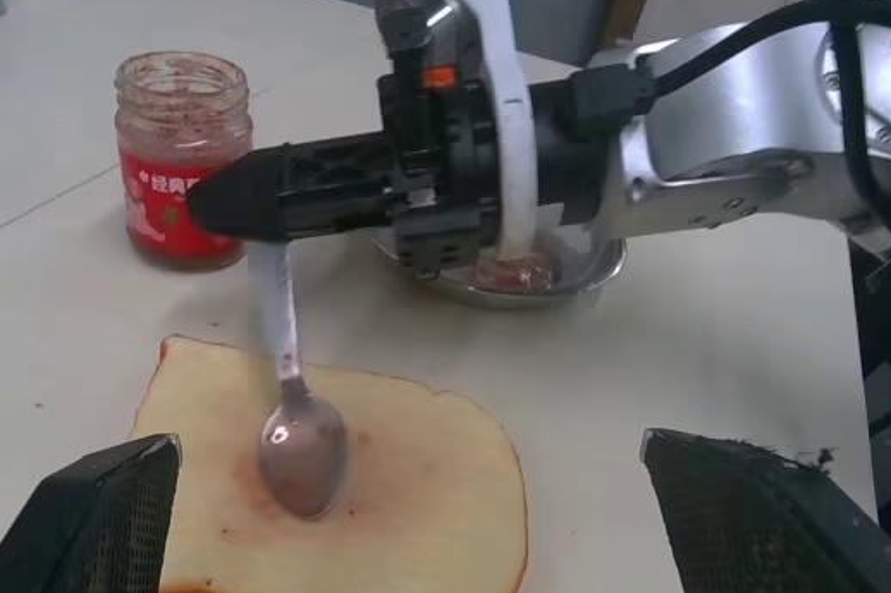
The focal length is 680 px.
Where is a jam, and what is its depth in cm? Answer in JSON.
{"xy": [181, 158], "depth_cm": 27.1}
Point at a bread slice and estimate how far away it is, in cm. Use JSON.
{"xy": [375, 502], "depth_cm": 21.3}
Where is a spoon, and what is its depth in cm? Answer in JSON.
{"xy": [293, 416], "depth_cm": 21.4}
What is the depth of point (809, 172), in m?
0.204
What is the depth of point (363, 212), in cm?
22.3
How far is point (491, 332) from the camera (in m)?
0.298
